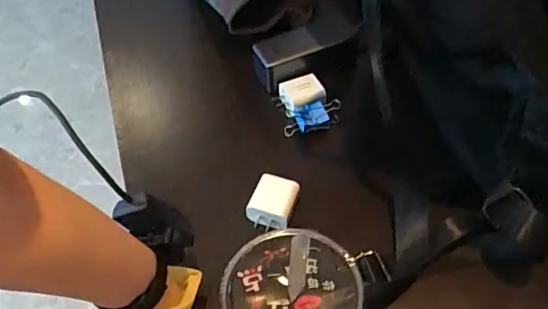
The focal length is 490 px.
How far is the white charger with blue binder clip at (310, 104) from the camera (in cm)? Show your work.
Edges: (284, 126), (340, 108)
Physical span ~ 7.2 cm
Apparent span = sqrt((340 - 284)**2 + (126 - 108)**2) = 59 px
Distance = focal length * physical span / apparent span = 490 * 7.2 / 59 = 59.8 cm
